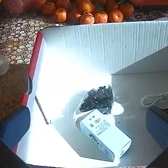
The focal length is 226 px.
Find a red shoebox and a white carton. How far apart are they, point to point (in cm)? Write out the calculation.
Red shoebox: pixel (33, 68), depth ~ 27.8 cm
White carton: pixel (106, 136), depth ~ 27.7 cm
Difference in the image plane ~ 12.8 cm
Depth difference = 27.8 - 27.7 = 0.1 cm
Distance = sqrt(difference in the image plane**2 + depth difference**2) = sqrt(12.8**2 + 0.1**2) = 12.8 cm
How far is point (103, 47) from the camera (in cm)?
35.2
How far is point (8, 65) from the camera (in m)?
0.425
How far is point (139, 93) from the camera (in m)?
0.359
